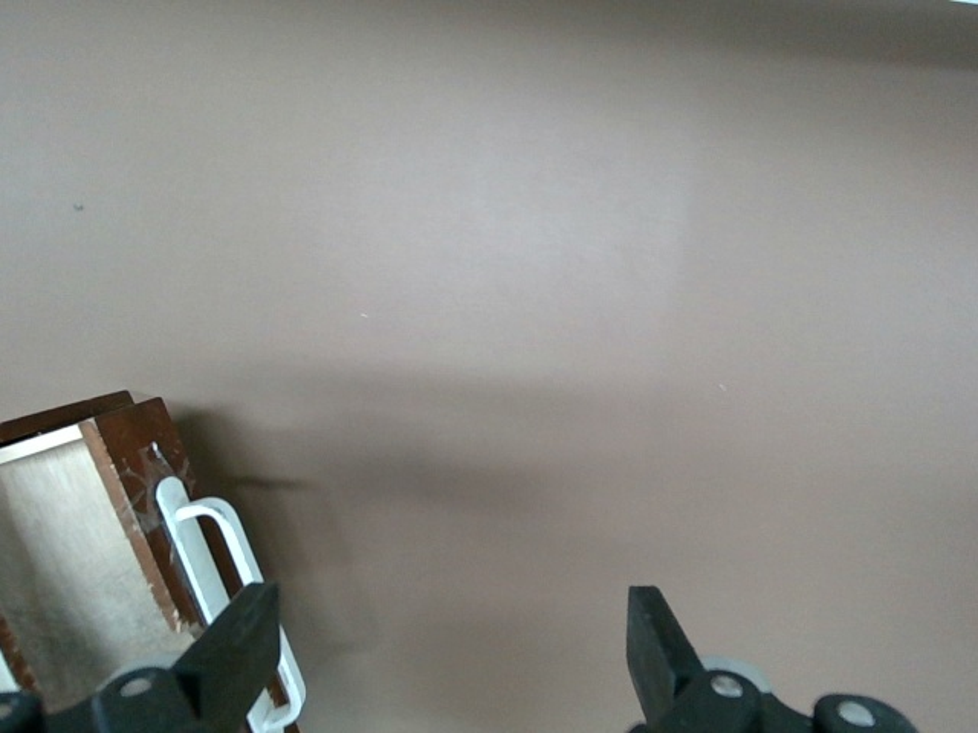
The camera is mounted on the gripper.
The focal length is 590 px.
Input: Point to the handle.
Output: (x=243, y=548)
